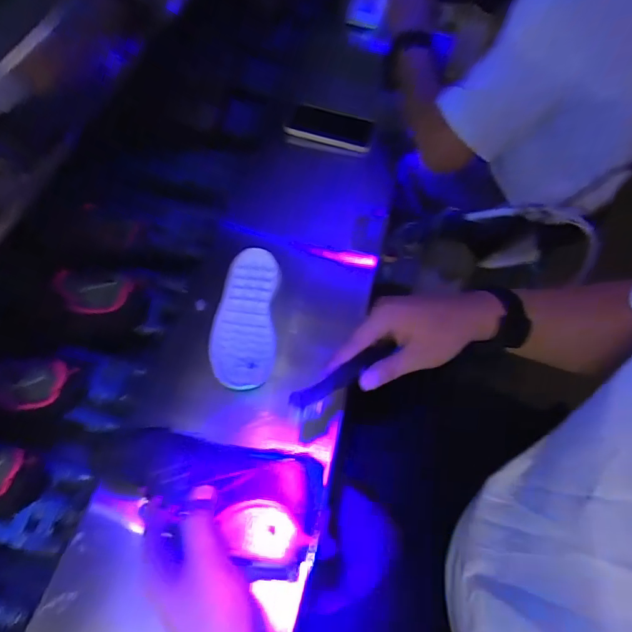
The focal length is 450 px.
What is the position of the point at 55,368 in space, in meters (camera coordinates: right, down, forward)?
(-0.306, 0.062, 0.531)

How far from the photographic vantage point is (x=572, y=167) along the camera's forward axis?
0.721 m

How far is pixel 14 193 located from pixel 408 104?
692 millimetres

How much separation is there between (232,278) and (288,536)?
14.97 inches

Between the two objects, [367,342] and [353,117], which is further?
[353,117]

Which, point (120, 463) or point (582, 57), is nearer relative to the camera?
point (120, 463)

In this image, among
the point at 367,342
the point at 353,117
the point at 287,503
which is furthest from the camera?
the point at 353,117

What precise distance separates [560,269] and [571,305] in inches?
23.46

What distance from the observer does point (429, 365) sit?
1.399ft

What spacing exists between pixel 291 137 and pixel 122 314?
42.6 cm

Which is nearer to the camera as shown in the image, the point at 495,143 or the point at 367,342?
the point at 367,342

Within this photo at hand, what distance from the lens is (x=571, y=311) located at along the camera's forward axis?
0.445 metres

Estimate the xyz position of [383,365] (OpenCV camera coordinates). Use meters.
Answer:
(0.064, 0.047, 0.428)

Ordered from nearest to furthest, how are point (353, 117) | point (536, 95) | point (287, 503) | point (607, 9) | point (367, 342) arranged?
1. point (287, 503)
2. point (367, 342)
3. point (607, 9)
4. point (536, 95)
5. point (353, 117)

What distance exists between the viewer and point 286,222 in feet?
3.297

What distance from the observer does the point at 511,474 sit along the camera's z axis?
18.50 inches

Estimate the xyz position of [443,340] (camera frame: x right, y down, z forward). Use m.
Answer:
(0.119, 0.022, 0.422)

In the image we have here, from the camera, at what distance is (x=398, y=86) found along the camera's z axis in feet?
2.507

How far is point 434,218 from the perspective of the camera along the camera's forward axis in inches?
23.14

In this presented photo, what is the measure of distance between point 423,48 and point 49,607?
0.862 meters

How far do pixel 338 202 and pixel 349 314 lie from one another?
411mm

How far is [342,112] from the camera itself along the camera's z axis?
0.829 meters

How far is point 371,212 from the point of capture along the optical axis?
96.5 centimetres
